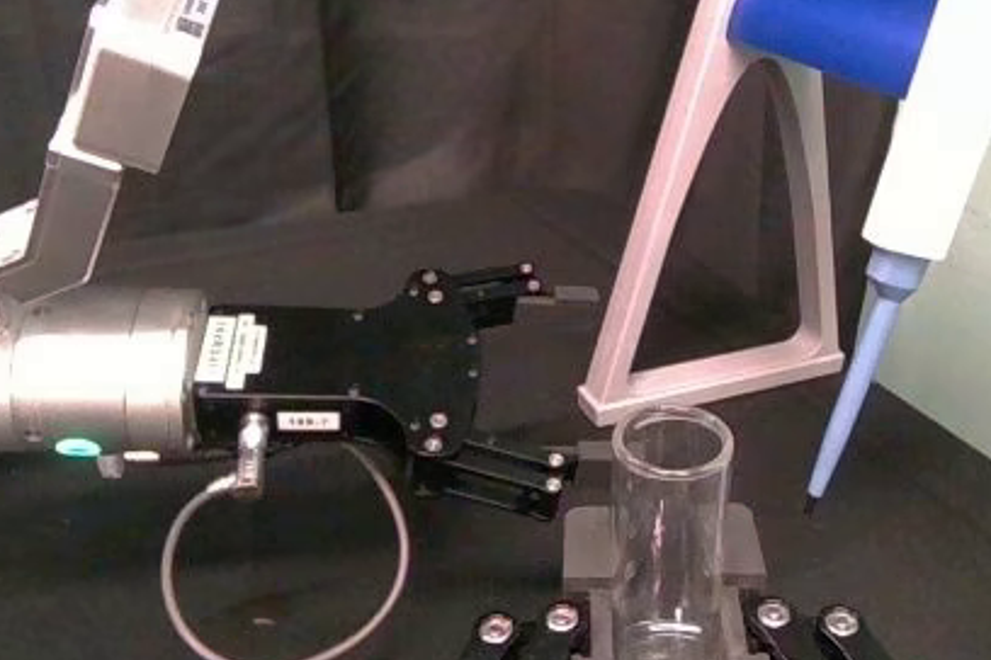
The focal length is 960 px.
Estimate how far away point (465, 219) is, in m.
0.773
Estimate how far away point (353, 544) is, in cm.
41.4
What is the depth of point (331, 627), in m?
0.372
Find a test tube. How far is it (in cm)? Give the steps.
Location: (671, 447)
Opposite edges: (618, 567), (720, 567)
Apparent size = 720 - 618 = 102 px
True size ≈ 1.5 cm
Distance from the camera = focal length * true size / apparent size = 960 * 1.5 / 102 = 14.1 cm
